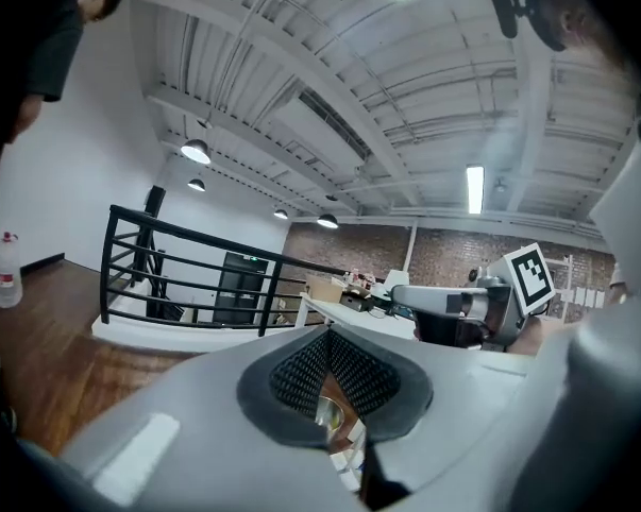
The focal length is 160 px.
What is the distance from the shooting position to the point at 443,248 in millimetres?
2924

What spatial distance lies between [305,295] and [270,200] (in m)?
5.671

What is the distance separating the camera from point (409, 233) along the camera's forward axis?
3539mm

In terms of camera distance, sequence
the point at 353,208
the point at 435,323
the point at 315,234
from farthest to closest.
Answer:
the point at 315,234
the point at 353,208
the point at 435,323

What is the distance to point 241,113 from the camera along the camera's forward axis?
200.6 cm

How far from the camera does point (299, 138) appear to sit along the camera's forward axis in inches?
82.87

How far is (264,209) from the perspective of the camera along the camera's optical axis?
19.260 feet

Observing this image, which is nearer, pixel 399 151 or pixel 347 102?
pixel 347 102

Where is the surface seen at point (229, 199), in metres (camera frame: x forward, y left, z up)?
(4.960, 3.185, 1.943)

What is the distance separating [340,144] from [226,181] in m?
4.593

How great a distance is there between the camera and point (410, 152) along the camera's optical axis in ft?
6.671

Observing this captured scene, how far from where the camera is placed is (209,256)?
482.0 centimetres

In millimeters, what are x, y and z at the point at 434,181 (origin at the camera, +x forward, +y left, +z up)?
(2013, -1762, 1147)

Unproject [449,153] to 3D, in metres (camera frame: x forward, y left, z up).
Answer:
(1.699, -1.893, 1.493)

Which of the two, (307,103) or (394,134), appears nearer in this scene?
(307,103)

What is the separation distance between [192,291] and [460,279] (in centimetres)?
705.6

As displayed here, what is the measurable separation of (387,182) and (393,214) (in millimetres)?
1104

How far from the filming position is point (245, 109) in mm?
1924

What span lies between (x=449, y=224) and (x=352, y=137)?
271.4cm

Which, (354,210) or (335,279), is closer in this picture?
(335,279)

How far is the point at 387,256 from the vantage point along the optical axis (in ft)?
12.661

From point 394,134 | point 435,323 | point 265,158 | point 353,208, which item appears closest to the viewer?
point 435,323

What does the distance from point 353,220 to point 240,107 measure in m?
4.058
